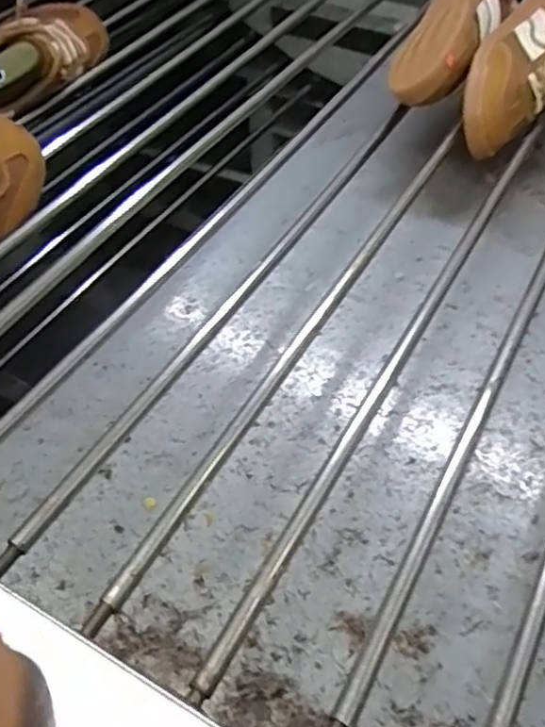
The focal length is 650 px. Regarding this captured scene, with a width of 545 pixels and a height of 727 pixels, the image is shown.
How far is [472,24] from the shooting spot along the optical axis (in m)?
0.608

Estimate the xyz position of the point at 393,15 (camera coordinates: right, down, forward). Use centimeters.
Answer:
(17.0, -48.7, 92.8)

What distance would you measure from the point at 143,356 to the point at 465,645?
0.309m

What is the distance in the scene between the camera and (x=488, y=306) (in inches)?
21.82

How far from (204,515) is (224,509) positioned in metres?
0.014

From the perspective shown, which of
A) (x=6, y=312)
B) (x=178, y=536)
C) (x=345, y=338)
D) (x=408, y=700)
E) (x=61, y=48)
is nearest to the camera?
(x=408, y=700)

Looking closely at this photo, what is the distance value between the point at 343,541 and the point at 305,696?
9.7 cm

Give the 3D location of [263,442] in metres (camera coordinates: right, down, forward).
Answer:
(-0.006, 0.057, 0.462)

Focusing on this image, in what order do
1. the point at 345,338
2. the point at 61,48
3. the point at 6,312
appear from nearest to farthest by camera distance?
the point at 6,312 < the point at 345,338 < the point at 61,48

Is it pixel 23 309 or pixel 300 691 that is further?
pixel 23 309

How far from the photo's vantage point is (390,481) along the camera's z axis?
1.451 ft

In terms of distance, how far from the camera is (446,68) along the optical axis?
583 mm

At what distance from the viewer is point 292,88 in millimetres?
1025

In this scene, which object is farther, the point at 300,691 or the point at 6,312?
the point at 6,312

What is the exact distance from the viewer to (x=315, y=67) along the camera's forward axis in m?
1.022

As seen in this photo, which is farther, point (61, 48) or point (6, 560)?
point (61, 48)

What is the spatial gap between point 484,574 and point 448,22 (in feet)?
1.645

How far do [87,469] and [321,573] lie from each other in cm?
15.6

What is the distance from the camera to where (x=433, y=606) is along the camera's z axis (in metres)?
0.384

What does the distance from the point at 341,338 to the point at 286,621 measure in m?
0.235

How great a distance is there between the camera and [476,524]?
420 millimetres

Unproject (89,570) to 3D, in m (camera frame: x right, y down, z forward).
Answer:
(-0.114, 0.128, 0.401)

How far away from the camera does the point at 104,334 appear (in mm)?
462
